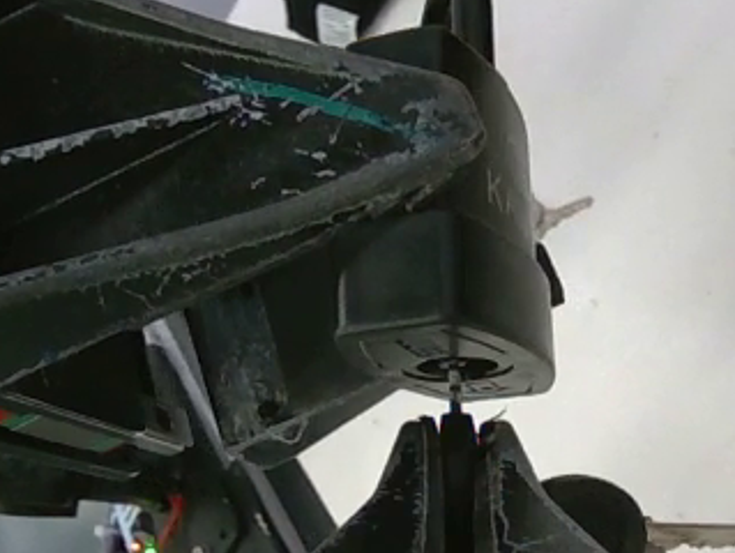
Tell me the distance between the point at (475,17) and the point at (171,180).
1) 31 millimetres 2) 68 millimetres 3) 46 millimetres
2
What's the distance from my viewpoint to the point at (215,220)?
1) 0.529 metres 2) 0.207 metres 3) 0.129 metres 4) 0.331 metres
3
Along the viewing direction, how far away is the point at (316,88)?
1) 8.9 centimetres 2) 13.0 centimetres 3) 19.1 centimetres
2
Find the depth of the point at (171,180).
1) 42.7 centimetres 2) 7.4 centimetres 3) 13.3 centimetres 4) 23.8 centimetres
3
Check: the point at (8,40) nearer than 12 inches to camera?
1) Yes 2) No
1
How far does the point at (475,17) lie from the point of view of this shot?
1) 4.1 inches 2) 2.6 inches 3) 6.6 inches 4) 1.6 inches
3
